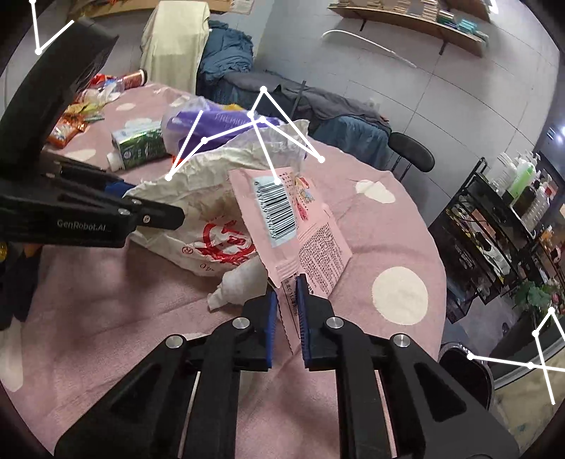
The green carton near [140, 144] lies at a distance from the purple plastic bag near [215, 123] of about 147 millimeters.
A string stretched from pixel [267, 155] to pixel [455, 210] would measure 665 millimeters.
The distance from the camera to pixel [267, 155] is 146 millimeters.
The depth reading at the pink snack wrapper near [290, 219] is 135 millimeters.
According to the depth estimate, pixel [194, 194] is 144 millimeters from the camera.
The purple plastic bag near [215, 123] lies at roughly 170 millimeters from the camera.
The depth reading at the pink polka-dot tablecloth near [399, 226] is 254 millimeters.
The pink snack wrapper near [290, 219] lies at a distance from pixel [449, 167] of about 1260 millimeters.
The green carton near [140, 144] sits 227 millimeters from the camera.
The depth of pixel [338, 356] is 64 millimeters.
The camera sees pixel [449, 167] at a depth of 937 millimeters.
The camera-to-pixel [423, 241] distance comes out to 257 millimeters.
